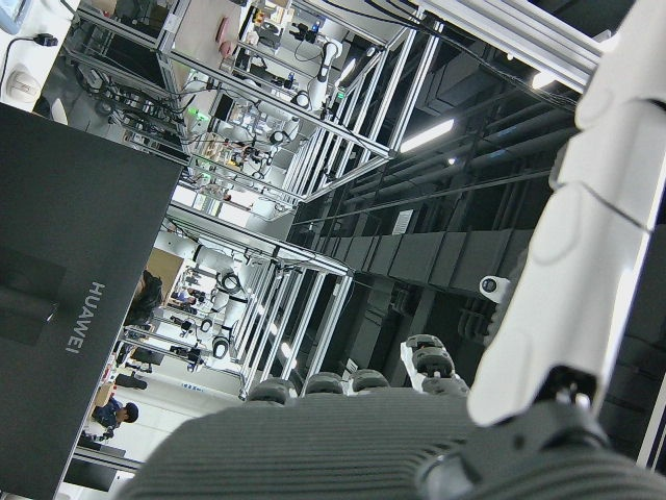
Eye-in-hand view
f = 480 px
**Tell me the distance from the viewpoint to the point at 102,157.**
Looks like 74 centimetres.

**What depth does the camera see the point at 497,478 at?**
7 centimetres.

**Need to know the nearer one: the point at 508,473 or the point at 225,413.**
It's the point at 508,473.

